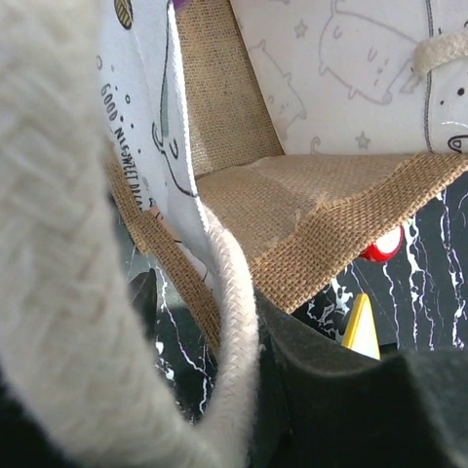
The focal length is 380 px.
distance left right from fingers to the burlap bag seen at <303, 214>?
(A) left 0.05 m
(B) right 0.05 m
(B) right 0.05 m
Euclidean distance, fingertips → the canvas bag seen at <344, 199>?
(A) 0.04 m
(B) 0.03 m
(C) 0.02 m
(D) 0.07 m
(D) 0.07 m
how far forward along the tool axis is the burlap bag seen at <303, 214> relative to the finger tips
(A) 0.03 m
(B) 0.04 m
(A) 0.03 m
